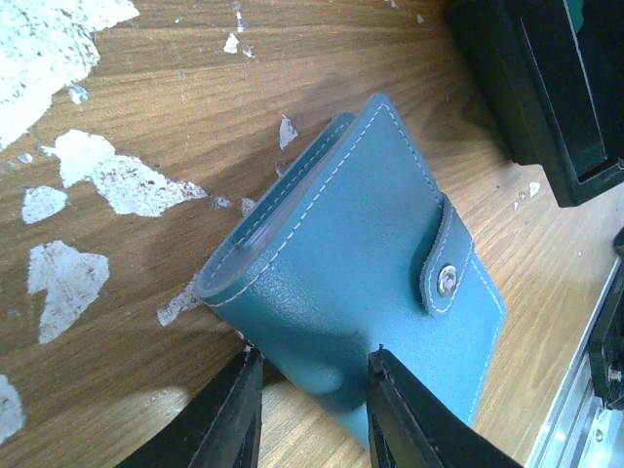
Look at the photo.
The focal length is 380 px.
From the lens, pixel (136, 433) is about 8.0 cm away.
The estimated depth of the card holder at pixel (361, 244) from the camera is 9.5 cm.
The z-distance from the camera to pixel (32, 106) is 6.9 cm.
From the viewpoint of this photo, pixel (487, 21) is 14.0 cm away.
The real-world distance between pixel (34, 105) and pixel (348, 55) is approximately 9.2 cm.
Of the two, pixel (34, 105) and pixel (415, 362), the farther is pixel (415, 362).
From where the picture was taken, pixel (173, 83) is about 8.6 cm away.
